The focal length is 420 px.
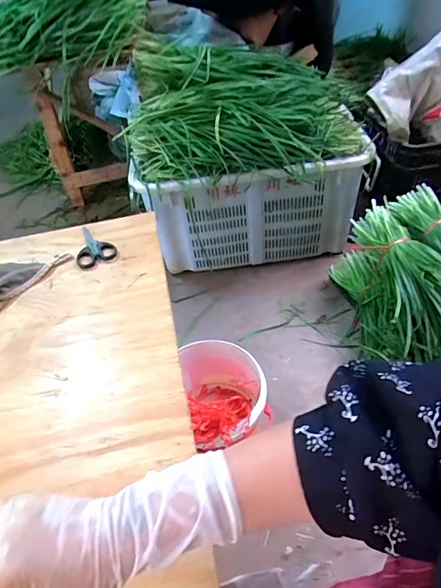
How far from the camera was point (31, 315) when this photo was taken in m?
0.584

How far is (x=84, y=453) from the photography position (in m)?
0.436

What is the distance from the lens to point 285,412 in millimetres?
1001

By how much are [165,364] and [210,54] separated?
946mm

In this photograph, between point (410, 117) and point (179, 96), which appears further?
point (410, 117)

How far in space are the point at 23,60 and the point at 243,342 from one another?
98.8cm

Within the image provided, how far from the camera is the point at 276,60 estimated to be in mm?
1165

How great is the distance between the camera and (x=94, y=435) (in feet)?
1.479

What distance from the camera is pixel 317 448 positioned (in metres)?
0.279

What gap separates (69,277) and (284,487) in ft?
1.569

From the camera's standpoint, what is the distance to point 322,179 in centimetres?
116.9

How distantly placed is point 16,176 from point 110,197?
715 millimetres

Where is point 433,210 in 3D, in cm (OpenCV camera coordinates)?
(58.1, -22.6, 113.8)

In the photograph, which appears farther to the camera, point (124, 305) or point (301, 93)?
point (301, 93)

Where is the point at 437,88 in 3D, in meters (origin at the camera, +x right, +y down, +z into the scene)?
(0.768, -0.730, 1.478)

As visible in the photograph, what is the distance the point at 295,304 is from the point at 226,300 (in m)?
0.214

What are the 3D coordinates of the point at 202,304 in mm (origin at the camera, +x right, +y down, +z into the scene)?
(-56, 32, 1286)

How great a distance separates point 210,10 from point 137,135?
583 millimetres

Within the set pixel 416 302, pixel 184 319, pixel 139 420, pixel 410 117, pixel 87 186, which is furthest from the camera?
pixel 87 186

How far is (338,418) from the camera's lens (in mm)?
278

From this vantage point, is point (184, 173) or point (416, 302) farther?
point (184, 173)

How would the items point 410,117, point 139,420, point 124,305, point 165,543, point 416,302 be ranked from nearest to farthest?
point 165,543, point 139,420, point 124,305, point 416,302, point 410,117

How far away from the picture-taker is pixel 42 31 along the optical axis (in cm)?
108.3
